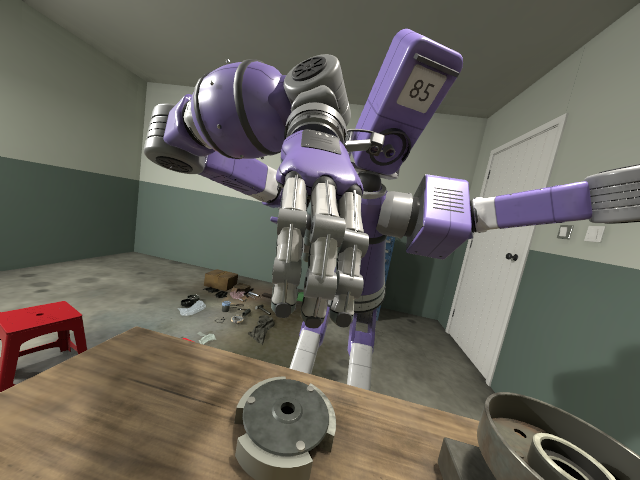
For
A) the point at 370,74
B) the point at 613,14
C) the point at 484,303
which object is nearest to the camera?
the point at 613,14

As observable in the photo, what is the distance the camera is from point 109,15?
2072 millimetres

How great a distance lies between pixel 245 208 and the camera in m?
3.26

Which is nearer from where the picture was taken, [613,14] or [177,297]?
[613,14]

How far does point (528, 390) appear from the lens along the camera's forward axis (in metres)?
1.47

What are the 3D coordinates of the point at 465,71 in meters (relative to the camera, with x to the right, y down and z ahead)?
(1.250, -1.448, 1.990)

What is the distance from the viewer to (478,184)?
8.563 ft

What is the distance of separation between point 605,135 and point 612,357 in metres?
1.17

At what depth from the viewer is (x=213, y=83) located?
0.27 meters

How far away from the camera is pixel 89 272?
8.498 ft

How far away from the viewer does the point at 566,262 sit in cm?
137.6

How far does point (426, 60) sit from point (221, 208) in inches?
131.16

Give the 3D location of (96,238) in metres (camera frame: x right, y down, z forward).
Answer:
(-2.947, -0.020, 3.054)

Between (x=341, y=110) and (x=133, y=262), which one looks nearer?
(x=341, y=110)

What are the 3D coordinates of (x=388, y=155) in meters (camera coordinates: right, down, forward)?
(0.155, -0.191, 0.524)

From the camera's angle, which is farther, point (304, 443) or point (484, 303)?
point (484, 303)

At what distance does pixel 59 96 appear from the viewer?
2.44m

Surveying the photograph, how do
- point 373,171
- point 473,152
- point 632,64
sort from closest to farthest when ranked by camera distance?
1. point 373,171
2. point 632,64
3. point 473,152

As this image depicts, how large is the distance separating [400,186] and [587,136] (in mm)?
1629

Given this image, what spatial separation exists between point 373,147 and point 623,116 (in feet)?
6.11

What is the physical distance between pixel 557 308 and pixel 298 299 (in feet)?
7.32

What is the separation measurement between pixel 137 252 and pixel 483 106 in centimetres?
498.4

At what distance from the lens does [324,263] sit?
11.5cm
